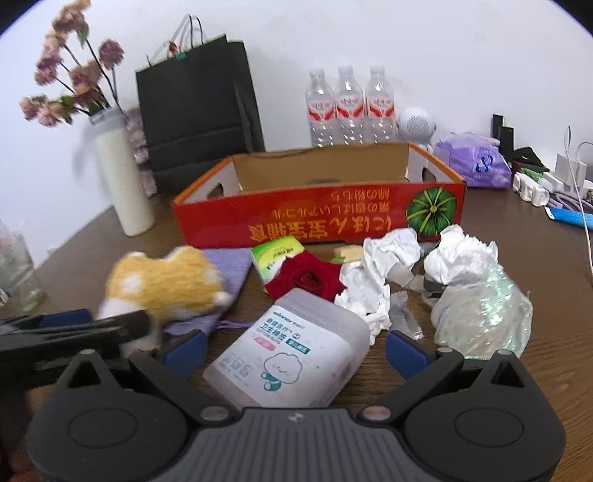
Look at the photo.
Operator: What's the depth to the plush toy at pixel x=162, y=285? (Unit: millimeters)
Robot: Roughly 190mm from the viewpoint.
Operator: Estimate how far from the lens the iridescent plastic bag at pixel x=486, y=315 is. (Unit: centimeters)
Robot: Its depth is about 12.8cm.
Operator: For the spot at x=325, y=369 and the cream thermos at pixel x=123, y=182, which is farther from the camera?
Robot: The cream thermos at pixel x=123, y=182 is farther.
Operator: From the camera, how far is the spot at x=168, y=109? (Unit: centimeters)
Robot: Somewhere near 47.7cm.
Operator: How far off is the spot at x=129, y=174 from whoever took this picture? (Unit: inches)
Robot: It's roughly 14.8in from the lens.
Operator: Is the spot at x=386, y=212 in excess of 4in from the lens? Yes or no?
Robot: yes
